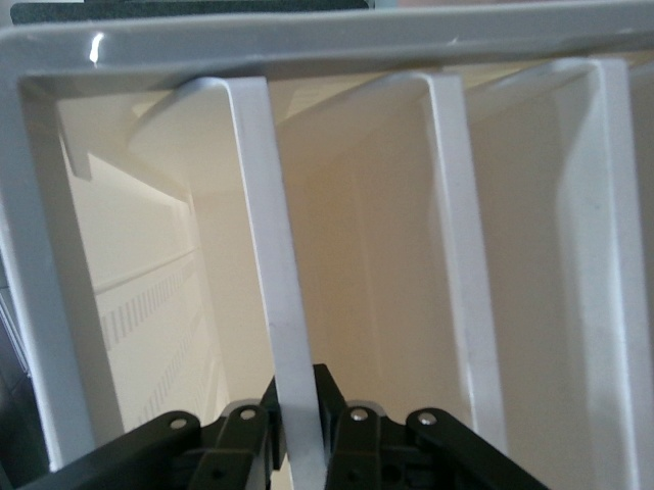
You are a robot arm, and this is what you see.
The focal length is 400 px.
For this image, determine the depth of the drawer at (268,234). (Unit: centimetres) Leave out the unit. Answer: 11.9
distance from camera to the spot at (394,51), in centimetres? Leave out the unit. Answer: 12.5
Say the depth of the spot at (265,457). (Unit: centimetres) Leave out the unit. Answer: 10.8
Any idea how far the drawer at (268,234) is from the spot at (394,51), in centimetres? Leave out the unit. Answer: 7.0
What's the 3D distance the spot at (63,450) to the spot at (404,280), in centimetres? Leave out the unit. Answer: 14.6
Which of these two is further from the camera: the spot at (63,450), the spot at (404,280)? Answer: spot at (404,280)
